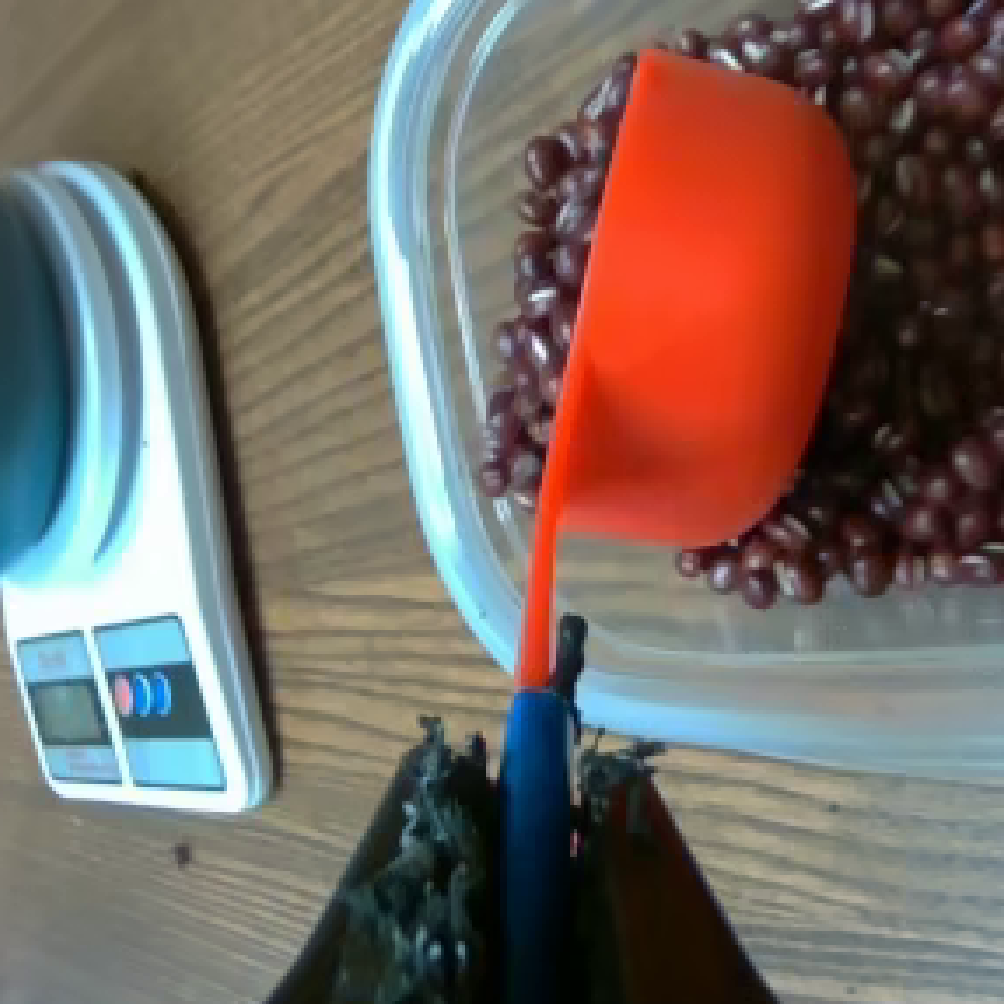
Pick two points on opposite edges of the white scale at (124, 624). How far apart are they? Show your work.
Physical size ≈ 21.1 cm
Edges: (48, 167), (156, 805)
Apparent size = √((156 - 48)² + (805 - 167)²) = 647 px
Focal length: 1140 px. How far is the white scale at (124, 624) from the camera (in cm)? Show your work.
Depth = focal length × physical size / apparent size = 1140 × 21.1 / 647 = 37.2 cm
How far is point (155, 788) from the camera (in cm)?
37.1
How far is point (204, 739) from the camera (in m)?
0.341
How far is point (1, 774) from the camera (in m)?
0.512
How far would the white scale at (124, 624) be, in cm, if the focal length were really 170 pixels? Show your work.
Depth = focal length × physical size / apparent size = 170 × 21.1 / 647 = 5.5 cm
